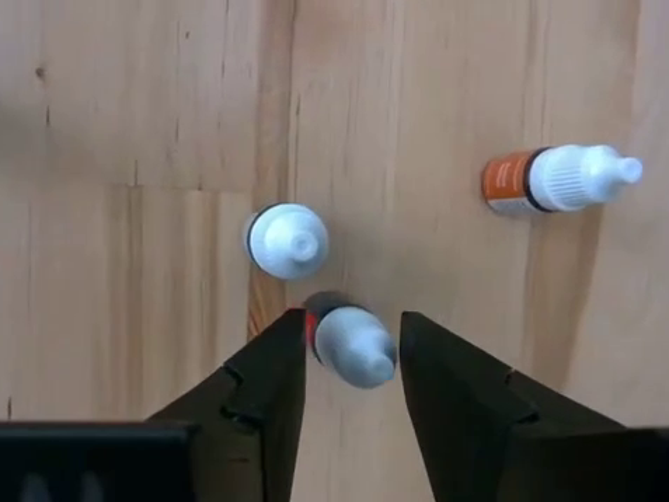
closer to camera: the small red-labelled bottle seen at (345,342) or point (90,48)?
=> The small red-labelled bottle seen at (345,342).
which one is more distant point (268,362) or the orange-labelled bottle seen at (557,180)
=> The orange-labelled bottle seen at (557,180).
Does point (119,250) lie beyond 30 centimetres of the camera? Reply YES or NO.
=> NO.
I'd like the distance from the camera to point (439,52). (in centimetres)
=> 14.9 centimetres.
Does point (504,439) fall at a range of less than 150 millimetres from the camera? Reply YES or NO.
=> YES.
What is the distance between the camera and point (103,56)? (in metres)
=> 0.125 metres.
